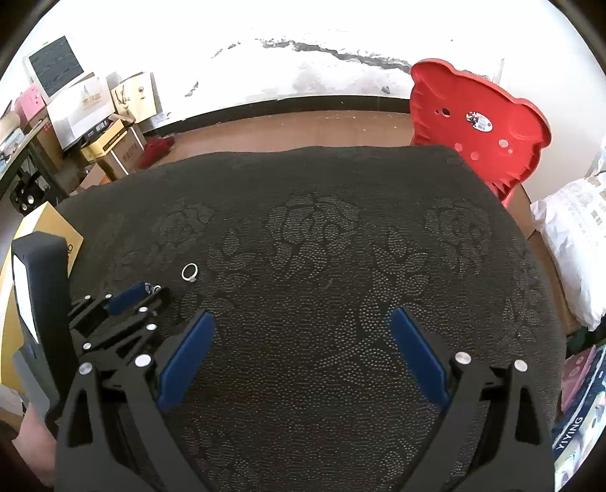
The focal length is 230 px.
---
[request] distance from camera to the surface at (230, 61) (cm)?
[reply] about 100.0 centimeters
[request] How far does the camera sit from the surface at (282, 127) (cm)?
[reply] about 122.5 centimeters
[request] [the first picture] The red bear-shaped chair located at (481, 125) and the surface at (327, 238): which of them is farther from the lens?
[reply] the red bear-shaped chair located at (481, 125)
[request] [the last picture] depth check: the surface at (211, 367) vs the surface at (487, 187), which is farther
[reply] the surface at (487, 187)
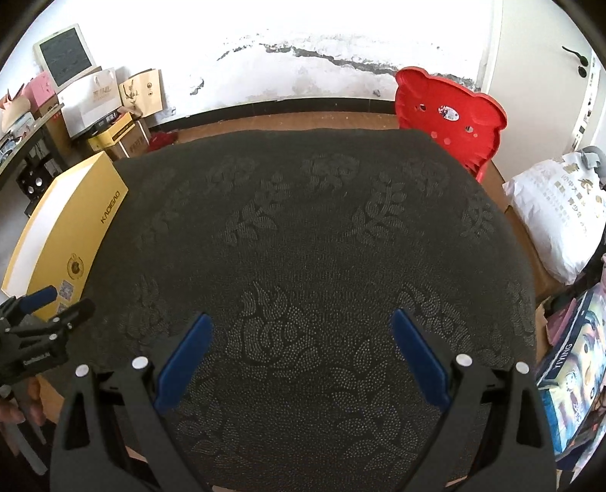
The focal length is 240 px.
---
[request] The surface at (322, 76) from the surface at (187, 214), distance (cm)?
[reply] about 141.9 centimeters
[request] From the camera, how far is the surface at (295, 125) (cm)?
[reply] about 132.7 centimeters
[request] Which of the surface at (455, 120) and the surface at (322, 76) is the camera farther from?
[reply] the surface at (322, 76)
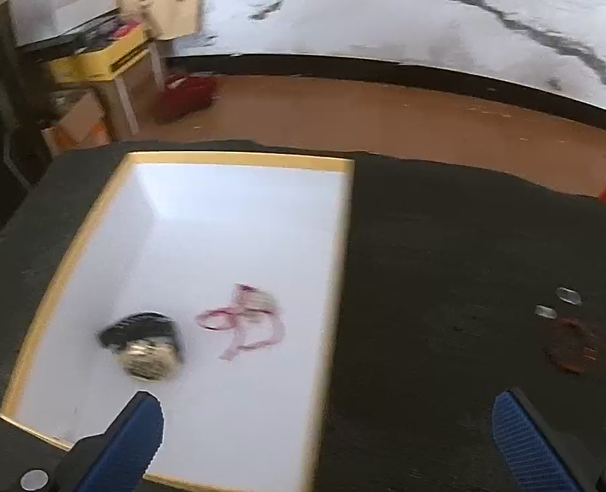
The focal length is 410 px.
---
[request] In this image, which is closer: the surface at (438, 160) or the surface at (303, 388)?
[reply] the surface at (303, 388)
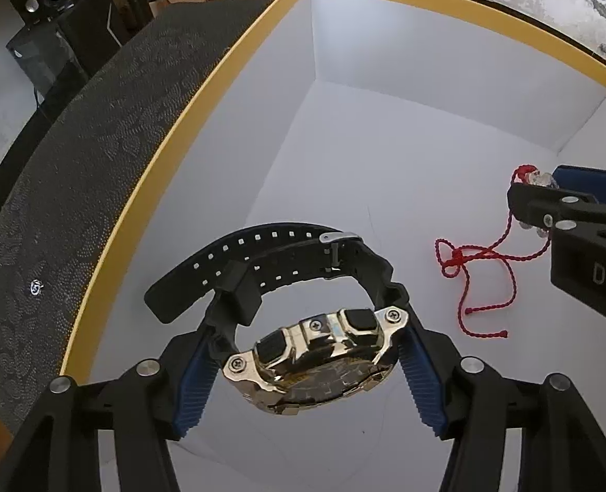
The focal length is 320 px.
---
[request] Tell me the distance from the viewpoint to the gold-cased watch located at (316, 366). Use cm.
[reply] about 8.0 centimeters
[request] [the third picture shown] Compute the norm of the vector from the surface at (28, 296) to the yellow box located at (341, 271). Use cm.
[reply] about 39.4 centimeters
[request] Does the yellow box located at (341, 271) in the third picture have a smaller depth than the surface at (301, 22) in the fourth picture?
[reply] no
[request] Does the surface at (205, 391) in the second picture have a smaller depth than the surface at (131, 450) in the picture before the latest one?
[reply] no
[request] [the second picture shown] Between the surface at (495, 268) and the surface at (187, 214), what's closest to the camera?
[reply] the surface at (495, 268)
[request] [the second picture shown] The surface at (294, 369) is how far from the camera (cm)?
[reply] about 19.7 centimeters
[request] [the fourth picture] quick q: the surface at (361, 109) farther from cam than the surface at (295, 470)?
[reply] yes
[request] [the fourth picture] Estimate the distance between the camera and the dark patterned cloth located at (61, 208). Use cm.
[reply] about 22.6 centimeters
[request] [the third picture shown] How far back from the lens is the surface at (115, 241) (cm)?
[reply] about 40.4 centimeters
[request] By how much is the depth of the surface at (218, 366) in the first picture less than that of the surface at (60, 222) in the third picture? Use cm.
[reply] 34.7 centimeters
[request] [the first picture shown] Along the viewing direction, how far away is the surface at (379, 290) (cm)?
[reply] about 18.9 centimeters
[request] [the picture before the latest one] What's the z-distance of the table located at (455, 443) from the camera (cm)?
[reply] about 31.5 centimeters
